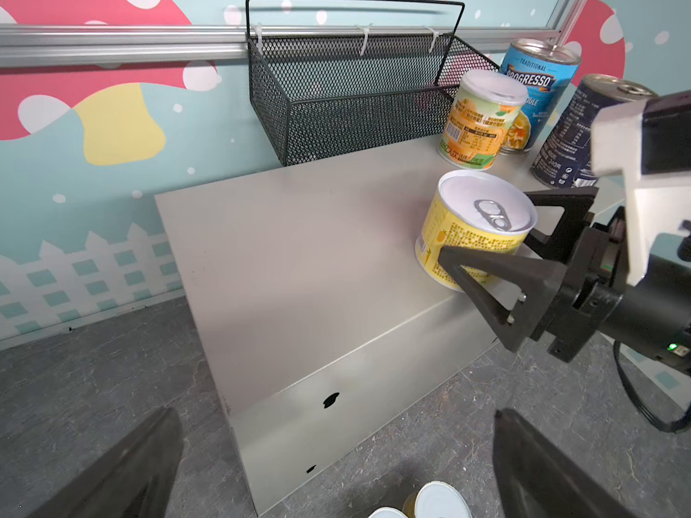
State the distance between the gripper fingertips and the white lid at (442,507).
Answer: 16.7 inches
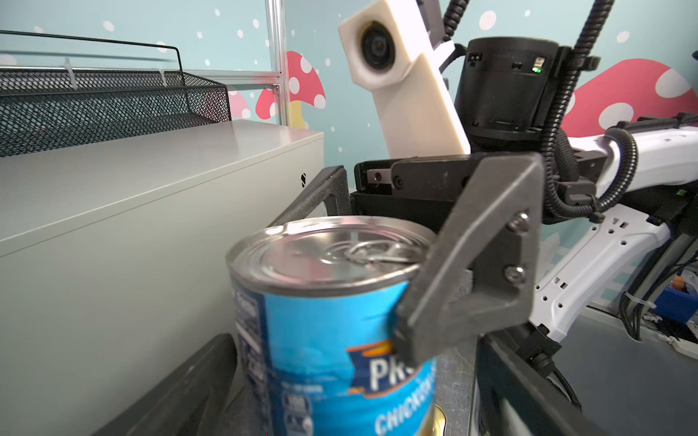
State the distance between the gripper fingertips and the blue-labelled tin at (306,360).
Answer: 1.3 inches
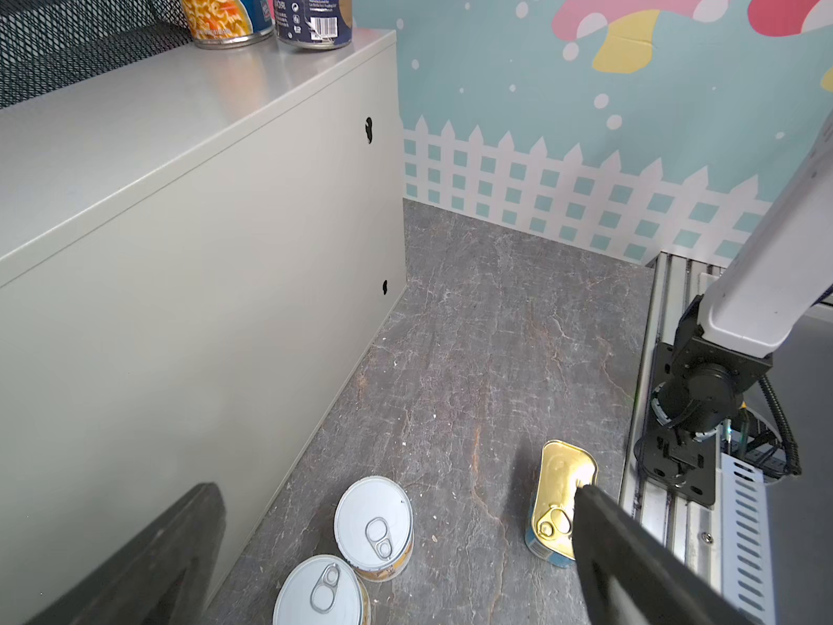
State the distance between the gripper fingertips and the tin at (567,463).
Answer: 13.6 inches
